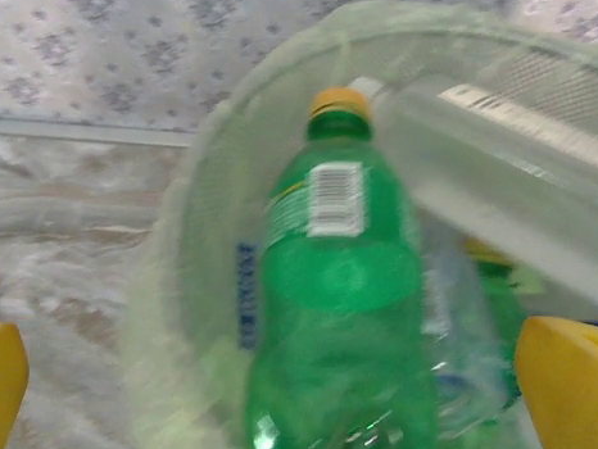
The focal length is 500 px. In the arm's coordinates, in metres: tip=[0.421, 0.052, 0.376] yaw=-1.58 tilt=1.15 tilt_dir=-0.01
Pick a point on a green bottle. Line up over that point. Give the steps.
Green bottle: pixel (340, 391)
Where the gripper would land: (271, 427)
Offset right in the image ≈ 0.019 m
Offset up in the image ≈ 0.007 m
Image right, in the arm's axes = (cos(yaw), sin(yaw)) = (cos(-1.58), sin(-1.58)) = (-0.009, -1.000)
Image up, in the arm's axes = (-sin(yaw), cos(yaw)) = (1.000, -0.009)
Move = offset right × image right + offset up × image up = 0.019 × (-0.009, -1.000) + 0.007 × (1.000, -0.009) = (0.007, -0.019) m
Target = tip + move = (0.421, 0.052) + (0.007, -0.019) = (0.428, 0.033) m
Distance to move = √(0.007² + (-0.019)²) = 0.02025 m
Lined up before moving (within 0.02 m)? 0.02025 ≥ 0.02, so no
